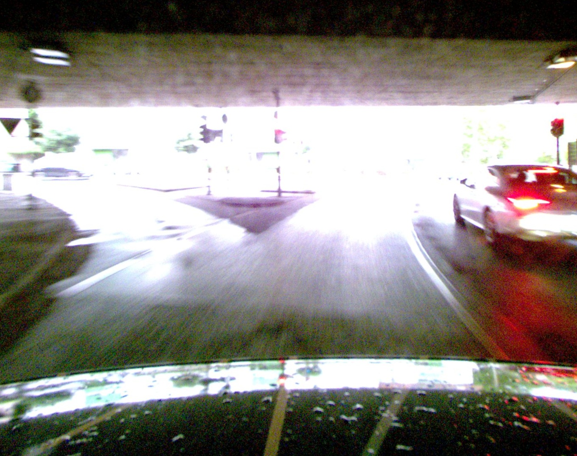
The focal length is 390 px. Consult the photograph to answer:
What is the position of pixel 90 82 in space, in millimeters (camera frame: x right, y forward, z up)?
(-6599, 12326, 4822)

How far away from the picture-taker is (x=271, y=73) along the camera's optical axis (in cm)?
1145

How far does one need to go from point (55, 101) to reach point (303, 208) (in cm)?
1180

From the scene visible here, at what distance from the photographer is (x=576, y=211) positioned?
5.50m

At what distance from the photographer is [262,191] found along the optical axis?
58.7 feet

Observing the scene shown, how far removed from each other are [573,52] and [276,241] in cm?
982

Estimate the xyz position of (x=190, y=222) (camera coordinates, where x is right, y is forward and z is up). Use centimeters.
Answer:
(-265, 1061, 19)

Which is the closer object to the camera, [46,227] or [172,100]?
[46,227]

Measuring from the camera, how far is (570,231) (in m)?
5.48

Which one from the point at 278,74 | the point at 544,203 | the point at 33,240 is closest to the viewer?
the point at 544,203

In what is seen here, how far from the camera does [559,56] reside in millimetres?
10198

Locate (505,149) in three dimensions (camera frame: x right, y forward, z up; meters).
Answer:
(34.28, 59.31, 12.44)

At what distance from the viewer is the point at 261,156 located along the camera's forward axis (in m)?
45.9

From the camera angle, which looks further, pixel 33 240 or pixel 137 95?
pixel 137 95

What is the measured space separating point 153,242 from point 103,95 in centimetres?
942

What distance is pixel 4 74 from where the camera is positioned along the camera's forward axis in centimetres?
1117

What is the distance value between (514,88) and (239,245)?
47.6 feet

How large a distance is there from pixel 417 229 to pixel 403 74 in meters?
6.28

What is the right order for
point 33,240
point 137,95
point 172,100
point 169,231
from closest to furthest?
point 33,240 < point 169,231 < point 137,95 < point 172,100

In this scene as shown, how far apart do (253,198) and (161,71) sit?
248 inches

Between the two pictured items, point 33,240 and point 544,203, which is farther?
point 33,240

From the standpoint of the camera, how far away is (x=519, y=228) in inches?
229

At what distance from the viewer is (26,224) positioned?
1039 cm
